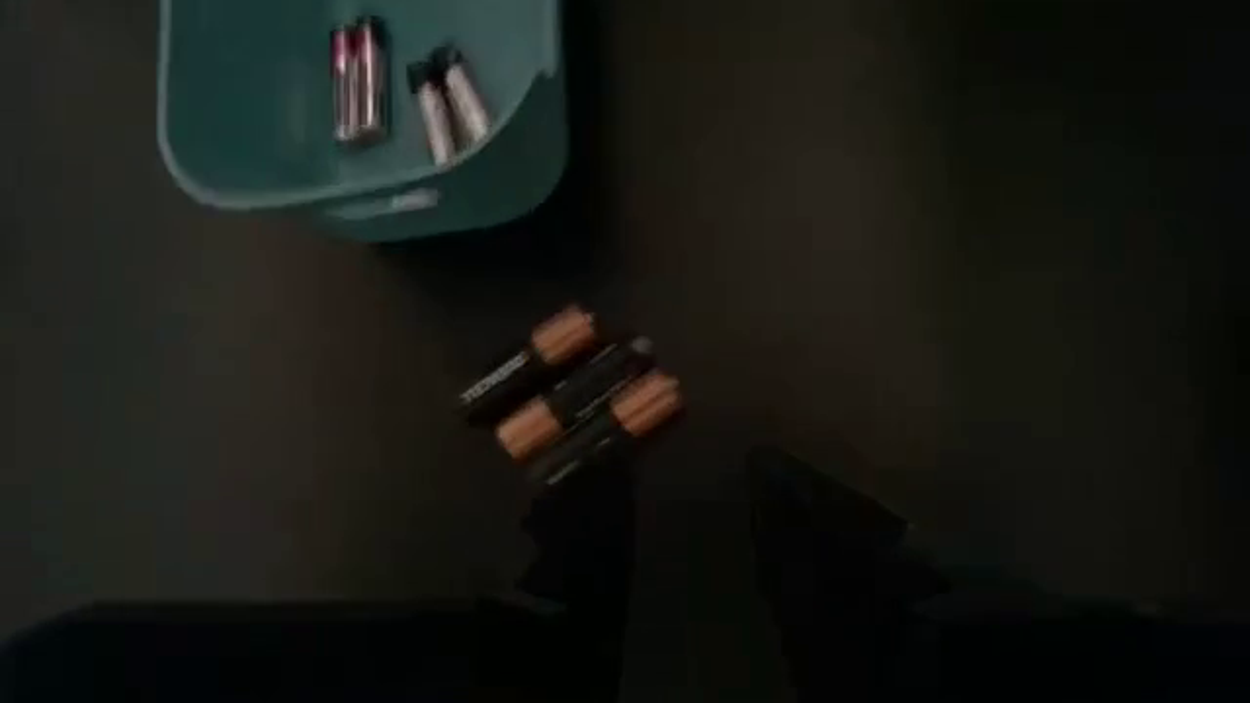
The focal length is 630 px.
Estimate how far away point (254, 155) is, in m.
0.192
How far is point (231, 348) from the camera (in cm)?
22.7
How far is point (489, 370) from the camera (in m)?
0.202
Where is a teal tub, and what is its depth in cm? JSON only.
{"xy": [254, 155], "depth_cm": 19.2}
